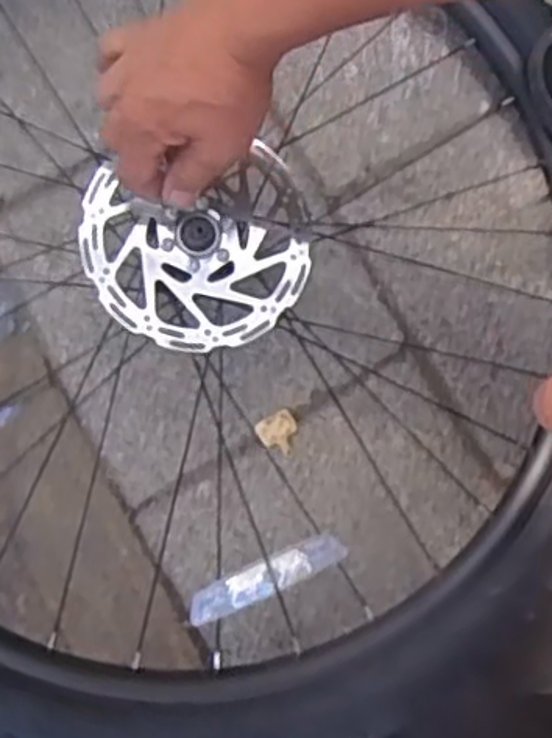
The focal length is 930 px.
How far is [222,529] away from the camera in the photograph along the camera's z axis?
704mm

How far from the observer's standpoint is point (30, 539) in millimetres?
689

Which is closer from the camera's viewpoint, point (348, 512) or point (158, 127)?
point (158, 127)

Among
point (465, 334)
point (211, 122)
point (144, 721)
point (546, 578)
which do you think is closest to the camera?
point (211, 122)

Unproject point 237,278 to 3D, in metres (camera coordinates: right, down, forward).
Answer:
(-0.026, -0.061, 0.622)

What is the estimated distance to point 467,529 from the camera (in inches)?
28.42

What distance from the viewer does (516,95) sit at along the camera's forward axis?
0.719 metres

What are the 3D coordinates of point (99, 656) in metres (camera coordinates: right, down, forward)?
(-0.126, 0.199, 0.678)

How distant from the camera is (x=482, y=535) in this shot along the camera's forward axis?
67.3 centimetres

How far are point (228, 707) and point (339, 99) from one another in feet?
1.474

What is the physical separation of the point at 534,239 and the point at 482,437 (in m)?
0.160

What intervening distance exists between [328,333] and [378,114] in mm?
189

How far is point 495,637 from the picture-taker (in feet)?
2.150

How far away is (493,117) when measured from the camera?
0.744 m

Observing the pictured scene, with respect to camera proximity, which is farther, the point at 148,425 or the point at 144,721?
the point at 148,425

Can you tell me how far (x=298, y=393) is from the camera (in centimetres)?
71.1

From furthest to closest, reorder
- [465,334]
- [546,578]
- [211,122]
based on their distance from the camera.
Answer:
1. [465,334]
2. [546,578]
3. [211,122]

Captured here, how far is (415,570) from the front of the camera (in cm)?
72.4

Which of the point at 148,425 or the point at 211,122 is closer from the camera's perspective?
the point at 211,122

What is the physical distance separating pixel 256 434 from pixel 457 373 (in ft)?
0.517

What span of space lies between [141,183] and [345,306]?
21.2cm

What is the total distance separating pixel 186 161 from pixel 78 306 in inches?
7.69

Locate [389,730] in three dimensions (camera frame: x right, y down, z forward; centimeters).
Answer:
(6.9, 22.6, 63.9)
